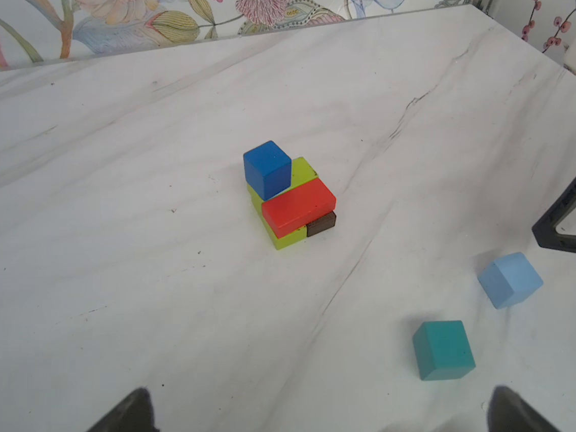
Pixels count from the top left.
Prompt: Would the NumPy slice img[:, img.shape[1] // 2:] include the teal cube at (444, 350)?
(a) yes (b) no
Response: (a)

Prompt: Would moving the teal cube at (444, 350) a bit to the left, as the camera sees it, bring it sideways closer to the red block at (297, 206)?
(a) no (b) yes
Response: (b)

